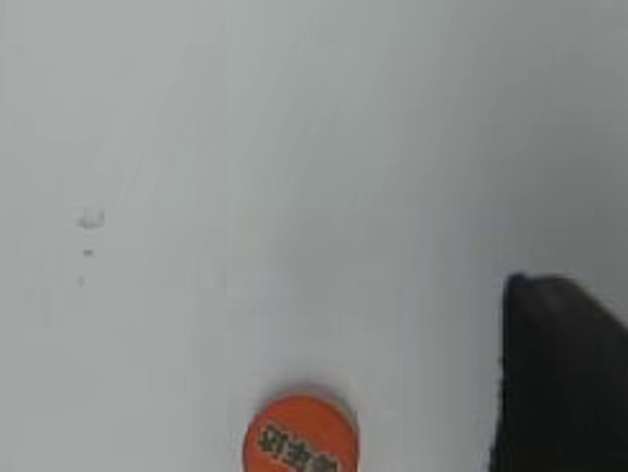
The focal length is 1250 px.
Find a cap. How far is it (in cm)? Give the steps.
Location: (302, 452)
Edge pixels: (241, 454), (358, 454)
Span in the image = 358 − 241 = 117 px
Actual span ≈ 2.9 cm
Distance = focal length × actual span / span in the image = 1250 × 2.9 / 117 = 31.0 cm
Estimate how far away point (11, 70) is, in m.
0.36
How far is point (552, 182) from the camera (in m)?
0.33
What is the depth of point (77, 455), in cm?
32.5
